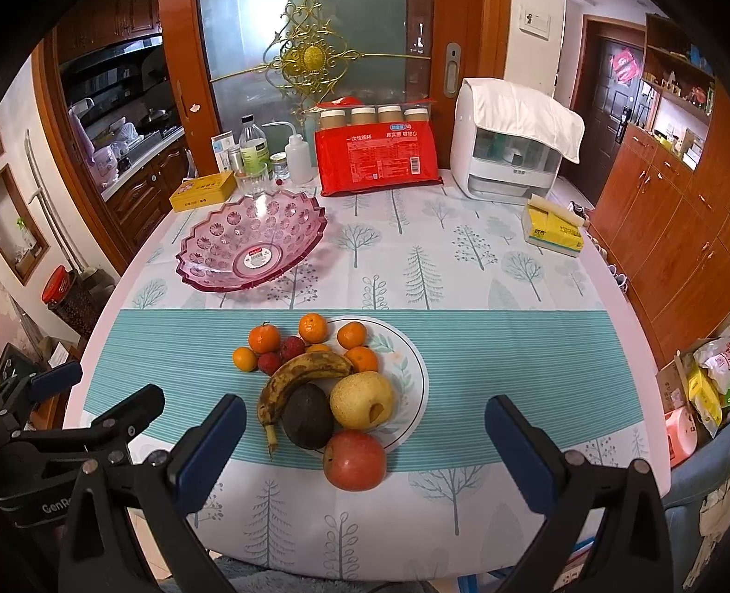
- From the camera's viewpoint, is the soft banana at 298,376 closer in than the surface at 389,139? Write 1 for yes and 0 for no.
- 1
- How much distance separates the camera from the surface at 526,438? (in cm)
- 7.5 cm
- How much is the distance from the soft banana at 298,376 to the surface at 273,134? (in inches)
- 25.9 in
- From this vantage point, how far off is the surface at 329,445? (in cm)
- 26.0 cm
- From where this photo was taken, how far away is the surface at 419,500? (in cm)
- 25.2 cm
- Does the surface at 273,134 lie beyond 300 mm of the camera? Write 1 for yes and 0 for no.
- 1
